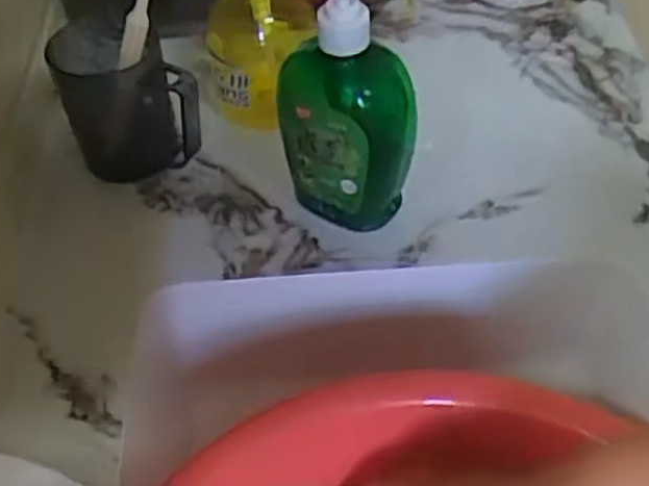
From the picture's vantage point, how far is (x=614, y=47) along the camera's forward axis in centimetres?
68.6

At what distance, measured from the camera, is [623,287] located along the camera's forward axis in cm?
55.3

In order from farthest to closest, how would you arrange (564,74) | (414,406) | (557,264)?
(564,74) > (557,264) > (414,406)

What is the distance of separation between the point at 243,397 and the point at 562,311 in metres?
0.235

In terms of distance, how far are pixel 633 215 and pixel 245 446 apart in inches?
12.17

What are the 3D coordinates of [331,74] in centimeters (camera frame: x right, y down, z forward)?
(0.4, -10.2, 48.1)

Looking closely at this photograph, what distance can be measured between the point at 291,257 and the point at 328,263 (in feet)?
0.085

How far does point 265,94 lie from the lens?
67.6 centimetres

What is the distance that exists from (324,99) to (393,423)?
0.647 ft

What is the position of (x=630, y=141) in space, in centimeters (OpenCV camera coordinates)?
(23.1, -7.7, 60.5)

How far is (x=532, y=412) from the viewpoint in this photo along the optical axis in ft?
1.466

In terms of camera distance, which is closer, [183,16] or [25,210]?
[25,210]

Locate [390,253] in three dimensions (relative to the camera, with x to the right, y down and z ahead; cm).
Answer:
(4.5, 0.7, 54.4)

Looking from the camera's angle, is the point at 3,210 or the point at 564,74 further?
the point at 564,74

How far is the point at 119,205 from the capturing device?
0.591m

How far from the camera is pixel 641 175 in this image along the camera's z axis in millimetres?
580

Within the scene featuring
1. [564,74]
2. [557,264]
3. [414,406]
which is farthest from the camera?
[564,74]

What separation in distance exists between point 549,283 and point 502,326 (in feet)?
0.147

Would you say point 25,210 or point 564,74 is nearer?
point 25,210

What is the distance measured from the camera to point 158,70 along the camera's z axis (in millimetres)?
554

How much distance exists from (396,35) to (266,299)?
0.312m

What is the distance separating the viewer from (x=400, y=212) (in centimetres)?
55.7

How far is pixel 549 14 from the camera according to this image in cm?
72.3
